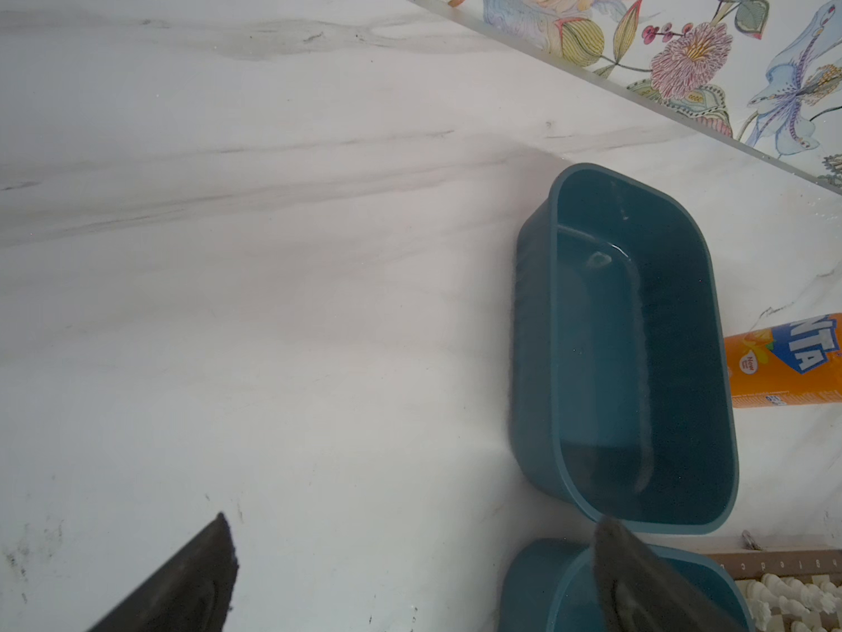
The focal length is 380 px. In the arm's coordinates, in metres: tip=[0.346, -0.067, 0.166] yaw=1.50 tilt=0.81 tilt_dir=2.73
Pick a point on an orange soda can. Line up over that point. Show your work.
Orange soda can: at (832, 357)
Going straight down, the gripper lands at: (327, 486)
Error right in the image ≈ 0.360 m
Error up in the image ≈ 0.079 m
Image right, in the arm's axes = (cos(yaw), sin(yaw)) = (cos(1.50), sin(1.50)) = (0.071, 0.997)
Image up, in the arm's axes = (-sin(yaw), cos(yaw)) = (-0.997, 0.071)
Move = error right × image right + error up × image up = 0.360 × (0.071, 0.997) + 0.079 × (-0.997, 0.071) = (-0.053, 0.365) m
Goal = tip + move = (0.346, -0.067) + (-0.053, 0.365) = (0.293, 0.298) m
Length of the move = √((-0.053)² + 0.365²) = 0.369 m
Lined up before the move (within 0.02 m)? 0.369 ≥ 0.02, so no
